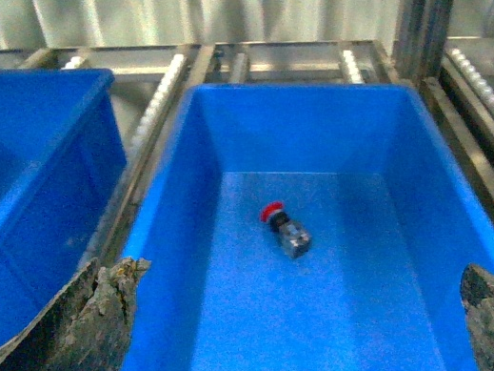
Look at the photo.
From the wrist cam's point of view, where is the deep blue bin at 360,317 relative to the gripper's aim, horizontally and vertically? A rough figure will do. Slide 107 mm right and 303 mm down.
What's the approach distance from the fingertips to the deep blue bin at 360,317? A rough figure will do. Around 250 mm forward.
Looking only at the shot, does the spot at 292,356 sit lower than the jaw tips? Yes.
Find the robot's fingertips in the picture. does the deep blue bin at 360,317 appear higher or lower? In the picture, the deep blue bin at 360,317 appears lower than the robot's fingertips.
